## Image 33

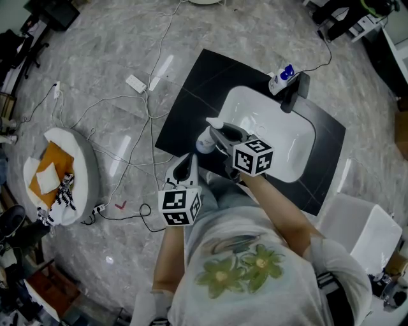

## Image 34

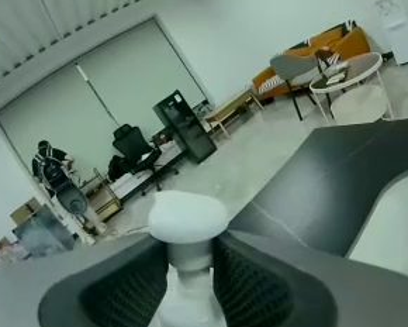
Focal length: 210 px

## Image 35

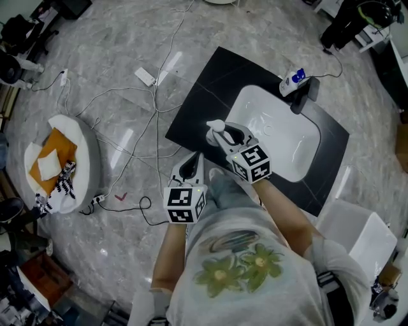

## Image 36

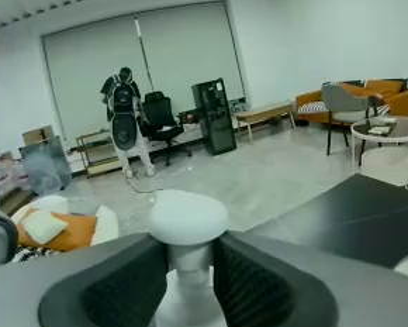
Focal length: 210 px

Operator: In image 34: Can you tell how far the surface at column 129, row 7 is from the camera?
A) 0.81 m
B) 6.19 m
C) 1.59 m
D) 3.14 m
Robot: D
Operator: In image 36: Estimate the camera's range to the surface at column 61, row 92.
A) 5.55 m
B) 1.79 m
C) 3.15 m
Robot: C
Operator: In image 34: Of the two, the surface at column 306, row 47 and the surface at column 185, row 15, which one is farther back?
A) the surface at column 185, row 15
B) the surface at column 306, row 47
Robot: A
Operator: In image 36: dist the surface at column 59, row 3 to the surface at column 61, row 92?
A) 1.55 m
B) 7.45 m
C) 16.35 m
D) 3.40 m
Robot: A
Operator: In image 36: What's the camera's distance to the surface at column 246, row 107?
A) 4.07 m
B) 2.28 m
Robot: A
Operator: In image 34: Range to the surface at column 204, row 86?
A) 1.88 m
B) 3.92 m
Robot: B
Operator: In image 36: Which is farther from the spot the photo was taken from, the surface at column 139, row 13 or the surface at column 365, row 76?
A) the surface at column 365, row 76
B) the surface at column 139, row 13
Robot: B
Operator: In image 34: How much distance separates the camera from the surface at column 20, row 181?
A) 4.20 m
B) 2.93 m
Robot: B
